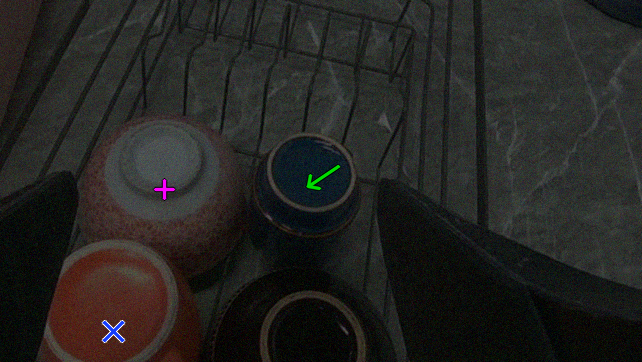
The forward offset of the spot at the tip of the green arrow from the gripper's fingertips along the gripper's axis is 7.7 cm.
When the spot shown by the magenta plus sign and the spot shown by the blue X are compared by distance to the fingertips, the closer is the spot shown by the blue X.
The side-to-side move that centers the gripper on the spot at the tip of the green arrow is 3.9 cm to the right.
